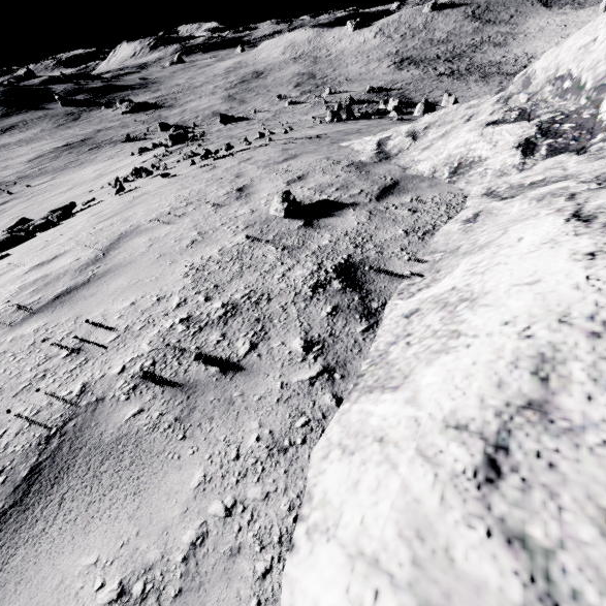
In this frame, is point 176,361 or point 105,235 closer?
point 176,361

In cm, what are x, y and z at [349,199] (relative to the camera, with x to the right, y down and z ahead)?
(61, -134, 428)

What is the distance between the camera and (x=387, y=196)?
13.5 feet

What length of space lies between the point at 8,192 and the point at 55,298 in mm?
37976

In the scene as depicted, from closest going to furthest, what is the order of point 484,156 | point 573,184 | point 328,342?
point 328,342 → point 573,184 → point 484,156

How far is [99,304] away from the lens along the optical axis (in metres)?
3.13

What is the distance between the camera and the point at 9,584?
1.21m

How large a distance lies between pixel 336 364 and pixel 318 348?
180 mm

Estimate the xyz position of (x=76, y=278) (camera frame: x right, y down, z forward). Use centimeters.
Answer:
(-270, -30, 395)

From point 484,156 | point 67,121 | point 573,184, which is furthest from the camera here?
point 67,121

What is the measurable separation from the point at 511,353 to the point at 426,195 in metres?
3.13

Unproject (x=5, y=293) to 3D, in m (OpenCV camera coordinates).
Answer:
(-3.75, -0.12, 4.17)

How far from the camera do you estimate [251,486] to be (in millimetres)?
1343

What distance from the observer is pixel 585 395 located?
3.47ft

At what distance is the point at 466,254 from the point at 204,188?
5999mm

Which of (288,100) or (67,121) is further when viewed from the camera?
(67,121)

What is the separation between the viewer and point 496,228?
2.28 metres

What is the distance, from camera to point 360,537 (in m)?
1.04

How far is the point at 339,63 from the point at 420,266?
91246 millimetres

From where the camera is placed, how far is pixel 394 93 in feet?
145

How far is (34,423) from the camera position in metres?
1.93

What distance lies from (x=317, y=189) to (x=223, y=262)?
2.36 m

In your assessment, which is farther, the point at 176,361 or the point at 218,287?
the point at 218,287
